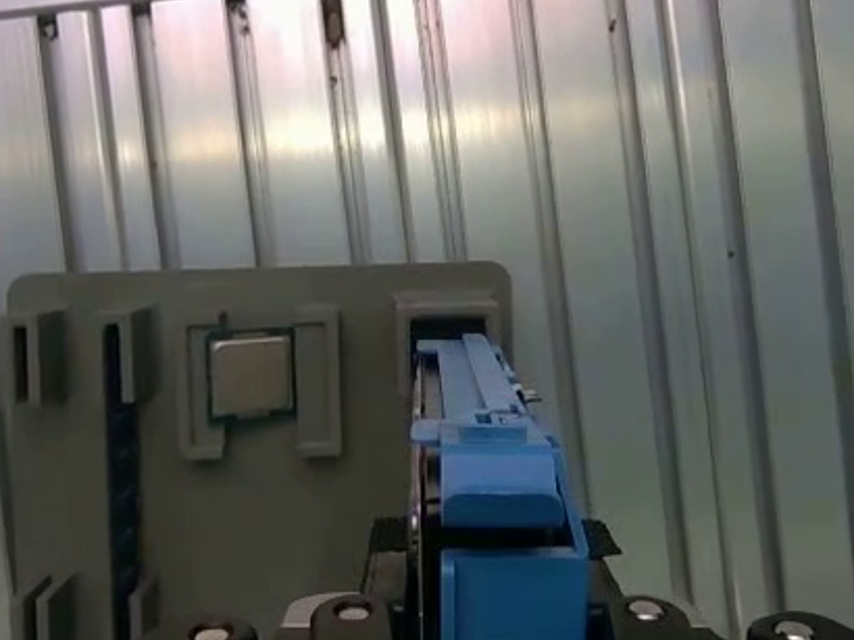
Camera distance of the disk @ column 490, row 530, in mm?
The range from the camera to the disk @ column 490, row 530 is 122 mm.

would the small square chip @ column 248, row 376 be more than 10 mm across
Reply YES or NO.
YES

Tell me the distance from the viewpoint to the small square chip @ column 248, row 376. In mm, please.
From the viewpoint of this photo, the small square chip @ column 248, row 376 is 328 mm away.

What's the 3D distance the disk @ column 490, row 530 to the small square chip @ column 248, row 376, in mm?
Taking depth into account, the disk @ column 490, row 530 and the small square chip @ column 248, row 376 are 222 mm apart.

